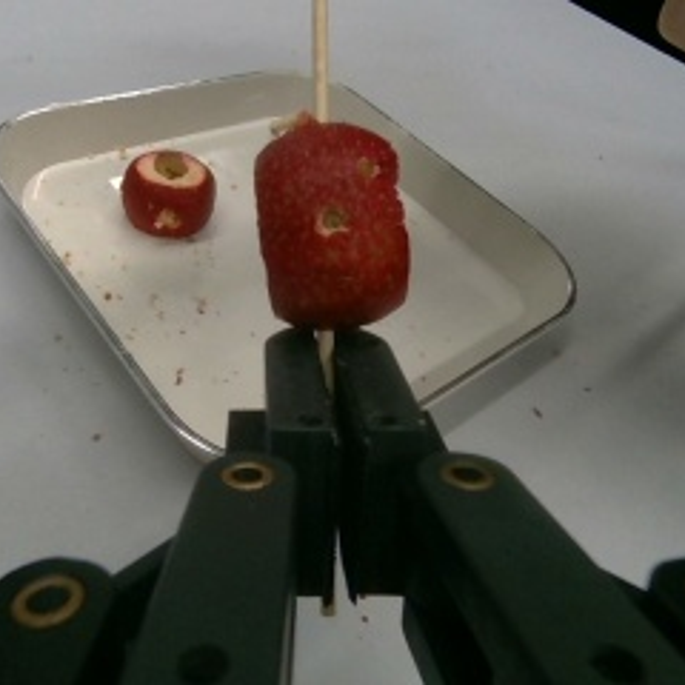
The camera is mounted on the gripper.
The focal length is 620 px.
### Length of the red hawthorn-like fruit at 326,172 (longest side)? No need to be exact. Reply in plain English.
That's around 1 inch.

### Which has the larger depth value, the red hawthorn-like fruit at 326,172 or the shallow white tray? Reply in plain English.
That's the shallow white tray.

